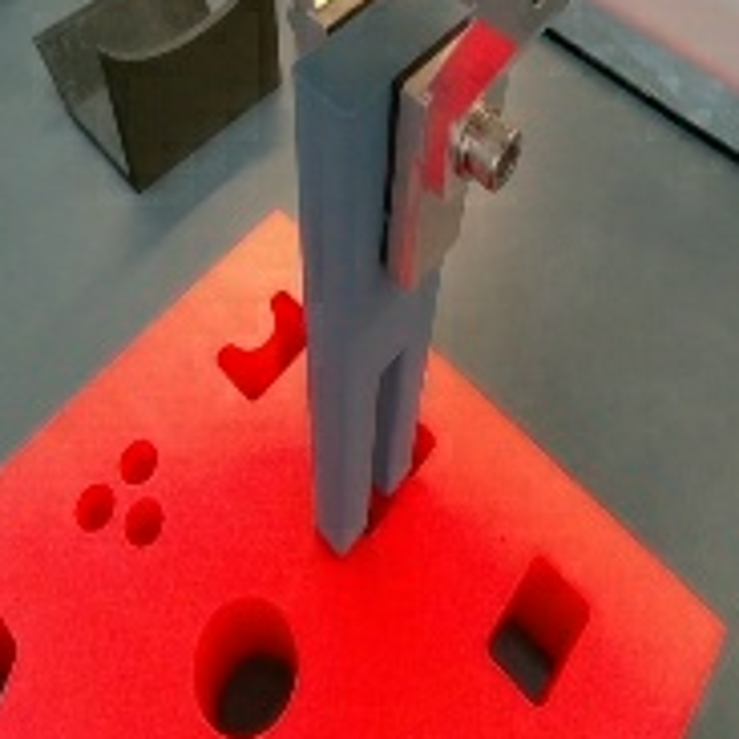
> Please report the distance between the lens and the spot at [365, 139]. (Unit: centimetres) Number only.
12.4
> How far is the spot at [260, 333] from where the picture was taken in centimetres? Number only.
27.4
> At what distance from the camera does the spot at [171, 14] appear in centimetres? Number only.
43.5
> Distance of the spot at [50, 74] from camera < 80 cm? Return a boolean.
true
